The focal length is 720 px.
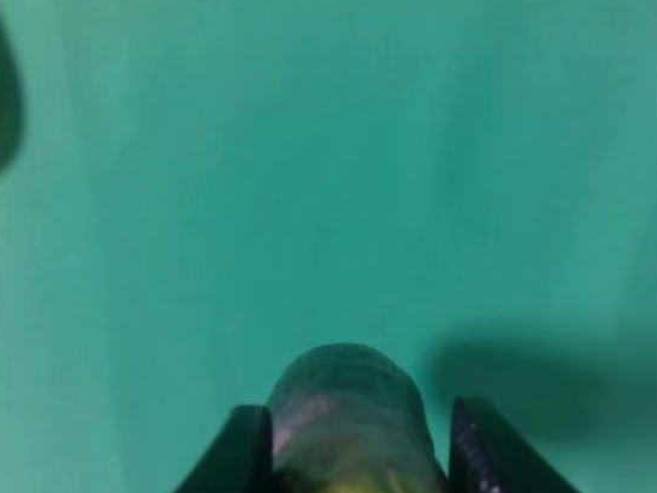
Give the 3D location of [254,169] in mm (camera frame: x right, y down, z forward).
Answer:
(-28, -30, 277)

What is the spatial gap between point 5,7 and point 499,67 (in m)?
0.195

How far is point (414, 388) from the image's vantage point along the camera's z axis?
27.2 cm

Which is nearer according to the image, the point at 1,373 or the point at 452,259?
the point at 452,259

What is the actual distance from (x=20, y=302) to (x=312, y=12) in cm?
17.4

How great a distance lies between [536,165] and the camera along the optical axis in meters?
0.251

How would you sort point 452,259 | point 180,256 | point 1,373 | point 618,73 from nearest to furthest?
point 618,73
point 452,259
point 180,256
point 1,373

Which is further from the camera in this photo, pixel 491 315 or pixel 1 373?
pixel 1 373

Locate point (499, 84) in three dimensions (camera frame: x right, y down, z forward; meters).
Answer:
(0.059, -0.056, 0.250)

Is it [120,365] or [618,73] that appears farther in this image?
[120,365]

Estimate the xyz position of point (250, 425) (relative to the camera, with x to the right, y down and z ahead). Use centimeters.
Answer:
(-1.2, 2.7, 11.0)

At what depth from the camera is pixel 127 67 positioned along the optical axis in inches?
11.15

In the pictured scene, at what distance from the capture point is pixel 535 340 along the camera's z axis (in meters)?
0.262

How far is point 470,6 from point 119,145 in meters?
0.144

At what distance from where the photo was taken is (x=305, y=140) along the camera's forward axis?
270 millimetres

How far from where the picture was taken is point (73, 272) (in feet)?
0.998

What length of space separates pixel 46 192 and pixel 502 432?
0.248 m

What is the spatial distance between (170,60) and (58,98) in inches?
2.03

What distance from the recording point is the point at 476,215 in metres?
0.259

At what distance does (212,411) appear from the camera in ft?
0.985

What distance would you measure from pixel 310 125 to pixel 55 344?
0.485 feet

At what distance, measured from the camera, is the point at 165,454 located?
0.309m

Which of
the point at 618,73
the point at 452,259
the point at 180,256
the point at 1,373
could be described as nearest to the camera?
the point at 618,73
